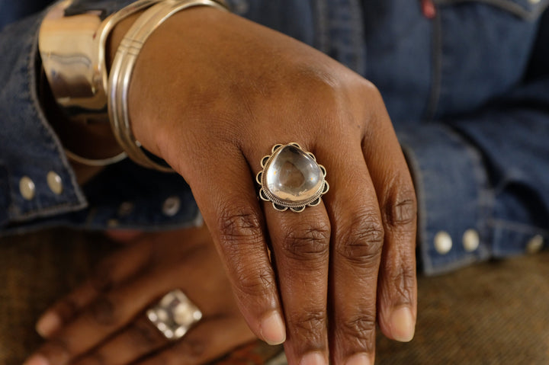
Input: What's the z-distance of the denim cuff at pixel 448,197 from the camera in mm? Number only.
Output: 332
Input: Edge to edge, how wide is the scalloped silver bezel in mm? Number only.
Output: 22
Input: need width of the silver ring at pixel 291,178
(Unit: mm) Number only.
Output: 22
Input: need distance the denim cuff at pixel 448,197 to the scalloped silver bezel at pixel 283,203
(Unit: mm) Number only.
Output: 155
